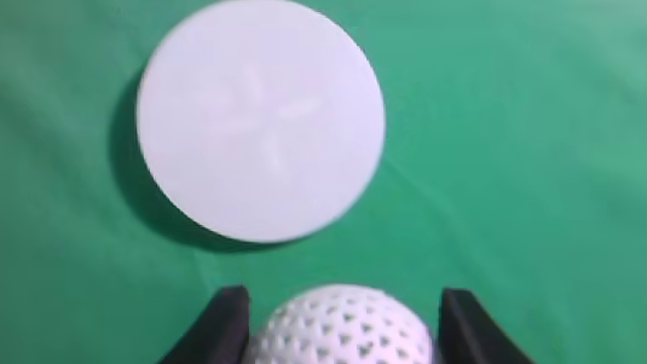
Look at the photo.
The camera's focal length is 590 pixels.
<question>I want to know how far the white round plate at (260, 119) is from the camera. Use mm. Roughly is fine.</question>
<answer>293</answer>
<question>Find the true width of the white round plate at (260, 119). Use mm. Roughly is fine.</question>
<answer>123</answer>
